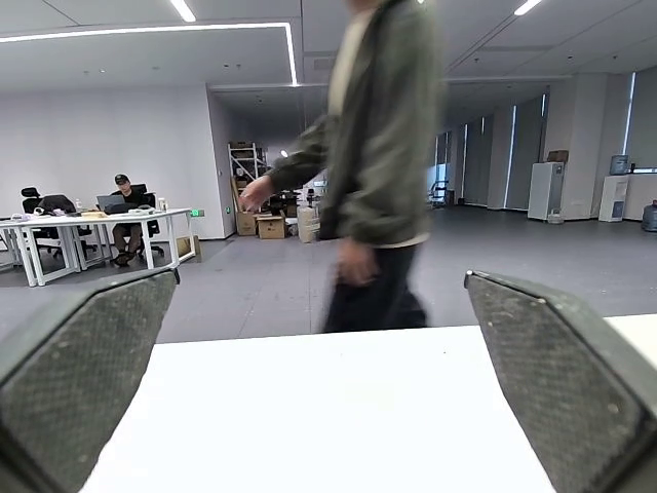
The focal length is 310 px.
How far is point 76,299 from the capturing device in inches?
2.42

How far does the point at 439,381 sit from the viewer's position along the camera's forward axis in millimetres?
380

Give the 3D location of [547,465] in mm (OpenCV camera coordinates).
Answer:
(48, 44, 67)

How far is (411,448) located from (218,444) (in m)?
0.191

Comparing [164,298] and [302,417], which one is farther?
[302,417]

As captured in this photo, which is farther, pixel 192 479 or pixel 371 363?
pixel 371 363

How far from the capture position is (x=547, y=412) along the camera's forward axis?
0.066 m

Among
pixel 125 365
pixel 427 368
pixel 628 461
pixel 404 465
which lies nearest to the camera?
pixel 628 461

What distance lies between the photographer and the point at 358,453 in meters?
0.293

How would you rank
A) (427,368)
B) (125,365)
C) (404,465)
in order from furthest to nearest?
(427,368)
(404,465)
(125,365)

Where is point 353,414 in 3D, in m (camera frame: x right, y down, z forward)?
(0.028, 0.166, 0.340)

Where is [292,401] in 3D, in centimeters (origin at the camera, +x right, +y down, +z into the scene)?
(-4.2, 16.3, 36.7)

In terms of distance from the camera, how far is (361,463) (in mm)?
282

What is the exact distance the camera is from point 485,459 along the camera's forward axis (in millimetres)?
276

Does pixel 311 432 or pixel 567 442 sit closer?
pixel 567 442

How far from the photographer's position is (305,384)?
0.391 metres

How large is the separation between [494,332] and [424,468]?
10.08 inches

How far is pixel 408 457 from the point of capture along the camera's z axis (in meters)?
0.285

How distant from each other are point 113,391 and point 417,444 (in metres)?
0.303

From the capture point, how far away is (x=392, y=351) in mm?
445

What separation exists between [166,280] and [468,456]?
305 mm

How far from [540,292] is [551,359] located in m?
0.014

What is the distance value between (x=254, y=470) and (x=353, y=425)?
0.342ft
